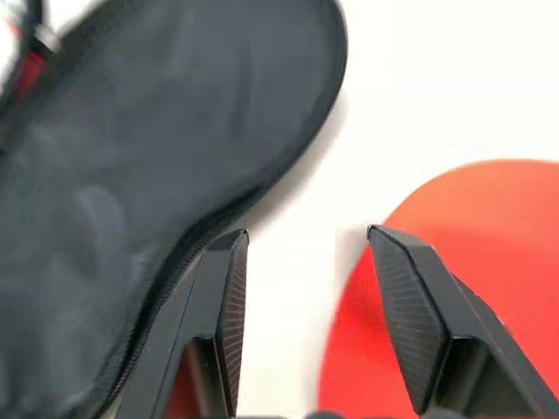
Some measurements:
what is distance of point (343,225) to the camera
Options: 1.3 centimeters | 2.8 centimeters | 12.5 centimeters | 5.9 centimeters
12.5 centimeters

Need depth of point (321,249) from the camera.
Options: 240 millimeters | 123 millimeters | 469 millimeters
123 millimeters

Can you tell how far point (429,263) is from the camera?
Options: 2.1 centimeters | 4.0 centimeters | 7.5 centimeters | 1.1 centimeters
7.5 centimeters

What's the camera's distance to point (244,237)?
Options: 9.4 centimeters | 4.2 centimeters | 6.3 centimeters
9.4 centimeters

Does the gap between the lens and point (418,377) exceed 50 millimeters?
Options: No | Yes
Yes

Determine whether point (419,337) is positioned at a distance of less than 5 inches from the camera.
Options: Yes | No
Yes

